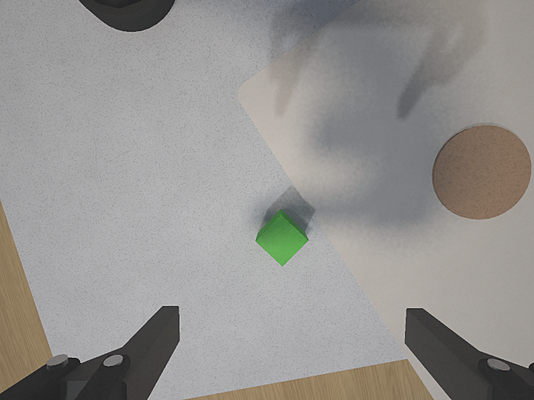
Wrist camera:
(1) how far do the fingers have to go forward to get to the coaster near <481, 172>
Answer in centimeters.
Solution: About 14.2 cm
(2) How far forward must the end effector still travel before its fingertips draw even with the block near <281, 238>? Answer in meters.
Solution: About 0.121 m
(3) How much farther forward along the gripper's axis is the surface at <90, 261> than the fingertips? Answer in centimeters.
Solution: About 16.1 cm
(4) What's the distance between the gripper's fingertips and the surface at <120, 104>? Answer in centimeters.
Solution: About 25.1 cm
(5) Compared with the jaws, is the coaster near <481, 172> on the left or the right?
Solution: Right
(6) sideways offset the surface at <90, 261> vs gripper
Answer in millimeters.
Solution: Left: 190 mm
